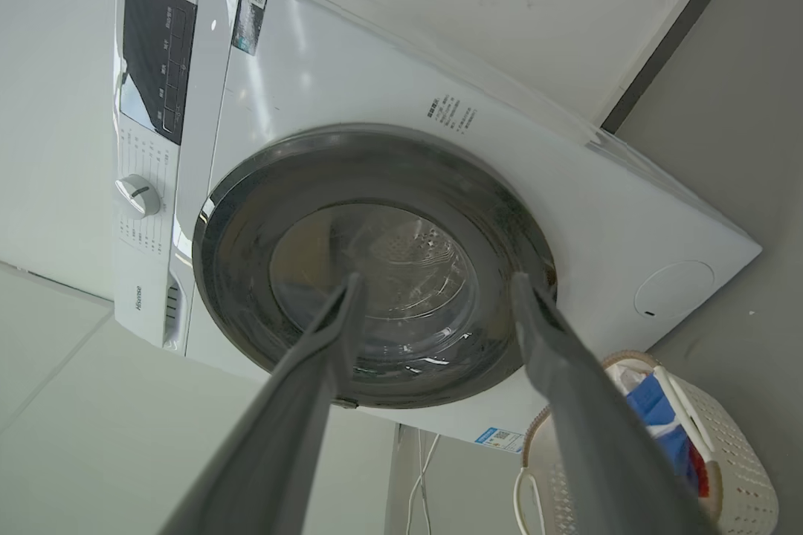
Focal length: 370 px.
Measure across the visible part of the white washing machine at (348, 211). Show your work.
Actual size ~ 81.4 cm
Edge pixels: (117, 138), (683, 317)
Apparent size = sqrt((683 - 117)**2 + (317 - 138)**2) = 594 px
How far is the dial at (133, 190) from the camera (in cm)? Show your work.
Actual size ~ 5.2 cm
Edge pixels: (126, 177), (146, 216)
Apparent size = sqrt((146 - 126)**2 + (216 - 177)**2) = 44 px
Distance from the camera = focal length * actual size / apparent size = 370 * 5.2 / 44 = 43.7 cm
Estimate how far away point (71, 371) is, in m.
1.163
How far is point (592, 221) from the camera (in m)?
0.461
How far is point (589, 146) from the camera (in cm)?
41.8
